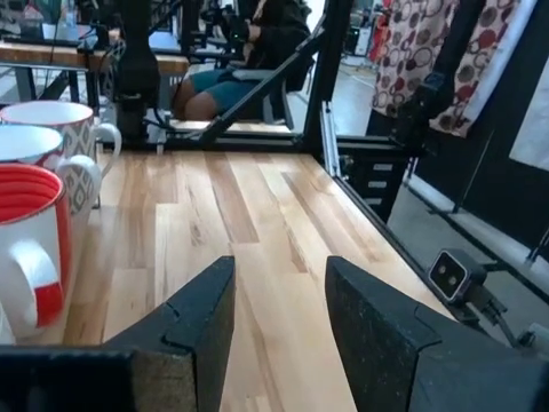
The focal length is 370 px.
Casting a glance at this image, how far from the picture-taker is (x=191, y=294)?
77mm

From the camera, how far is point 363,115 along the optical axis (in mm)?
3243

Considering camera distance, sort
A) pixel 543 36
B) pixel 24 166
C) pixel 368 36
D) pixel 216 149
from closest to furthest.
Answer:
pixel 24 166 → pixel 216 149 → pixel 543 36 → pixel 368 36

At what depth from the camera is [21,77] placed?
1.497 metres

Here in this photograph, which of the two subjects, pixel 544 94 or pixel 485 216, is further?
pixel 485 216

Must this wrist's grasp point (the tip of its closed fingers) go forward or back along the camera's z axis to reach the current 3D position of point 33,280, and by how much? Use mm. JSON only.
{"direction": "forward", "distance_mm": 80}

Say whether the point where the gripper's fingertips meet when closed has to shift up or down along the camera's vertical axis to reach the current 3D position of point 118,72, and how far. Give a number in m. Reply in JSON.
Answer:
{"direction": "up", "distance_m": 0.238}

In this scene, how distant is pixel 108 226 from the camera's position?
461 mm

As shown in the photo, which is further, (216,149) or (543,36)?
(543,36)

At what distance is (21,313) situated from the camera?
20.3cm

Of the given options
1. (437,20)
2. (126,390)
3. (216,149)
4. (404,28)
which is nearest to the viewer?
(126,390)

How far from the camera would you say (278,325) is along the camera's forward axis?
1.185 ft

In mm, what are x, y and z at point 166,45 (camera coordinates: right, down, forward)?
(-555, -823, 1866)

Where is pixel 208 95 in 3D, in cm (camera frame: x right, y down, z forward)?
(-35.2, -58.6, 195.4)

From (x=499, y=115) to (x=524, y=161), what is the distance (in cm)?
31.2

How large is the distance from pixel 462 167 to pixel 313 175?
2069 millimetres

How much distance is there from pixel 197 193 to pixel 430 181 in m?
2.473

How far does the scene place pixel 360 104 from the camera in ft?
11.063

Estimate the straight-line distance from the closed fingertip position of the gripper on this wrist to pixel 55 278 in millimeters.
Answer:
159

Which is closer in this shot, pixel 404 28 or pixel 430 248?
pixel 430 248

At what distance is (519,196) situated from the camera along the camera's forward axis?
2071 millimetres

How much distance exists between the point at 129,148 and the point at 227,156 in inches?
7.20

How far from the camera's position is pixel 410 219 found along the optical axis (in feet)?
7.578

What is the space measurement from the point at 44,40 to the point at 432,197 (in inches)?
95.53

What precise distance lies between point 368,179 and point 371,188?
0.024 meters

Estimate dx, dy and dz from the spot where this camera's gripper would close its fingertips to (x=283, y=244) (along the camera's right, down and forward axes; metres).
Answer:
(0.007, 0.030, 0.374)

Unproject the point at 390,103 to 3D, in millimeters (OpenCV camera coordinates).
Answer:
(820, -727, 2687)
